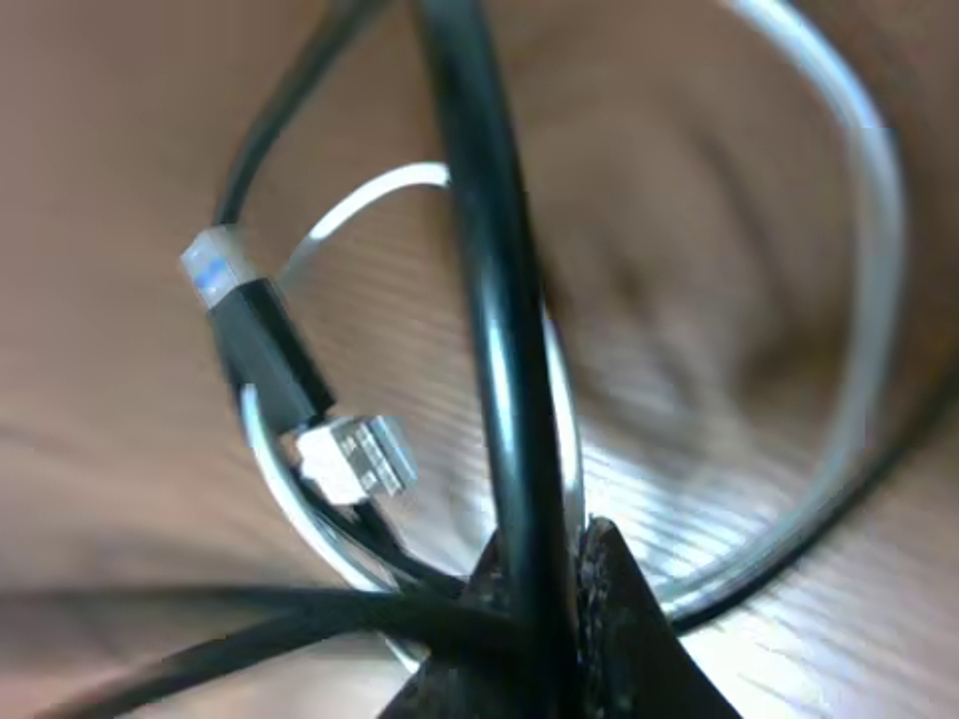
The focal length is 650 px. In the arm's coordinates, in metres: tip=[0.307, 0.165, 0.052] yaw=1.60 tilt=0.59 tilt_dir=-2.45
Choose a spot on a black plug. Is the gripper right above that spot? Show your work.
Black plug: pixel (252, 320)
Where the gripper would land: (642, 511)
Error right in the picture ≈ -0.060 m
Error up in the picture ≈ 0.042 m
Picture right, in the arm's axes = (cos(yaw), sin(yaw)) = (cos(1.60), sin(1.60)) = (-0.029, 1.000)
Picture up, in the arm's axes = (-sin(yaw), cos(yaw)) = (-1.000, -0.029)
Move = error right × picture right + error up × picture up = -0.060 × (-0.029, 1.000) + 0.042 × (-1.000, -0.029) = (-0.040, -0.061) m
Goal = tip + move = (0.307, 0.165) + (-0.040, -0.061) = (0.267, 0.104) m
Distance to move = √((-0.040)² + (-0.061)²) = 0.073 m
Lined up (within 0.02 m)? 0.073 ≥ 0.02, so no
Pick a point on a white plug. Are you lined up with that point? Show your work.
White plug: pixel (358, 458)
Where the gripper would land: (642, 511)
Error right in the picture ≈ -0.043 m
Error up in the picture ≈ 0.016 m
Picture right, in the arm's axes = (cos(yaw), sin(yaw)) = (cos(1.60), sin(1.60)) = (-0.029, 1.000)
Picture up, in the arm's axes = (-sin(yaw), cos(yaw)) = (-1.000, -0.029)
Move = error right × picture right + error up × picture up = -0.043 × (-0.029, 1.000) + 0.016 × (-1.000, -0.029) = (-0.015, -0.043) m
Goal = tip + move = (0.307, 0.165) + (-0.015, -0.043) = (0.292, 0.122) m
Distance to move = √((-0.015)² + (-0.043)²) = 0.046 m
Lined up (within 0.02 m)? 0.046 ≥ 0.02, so no
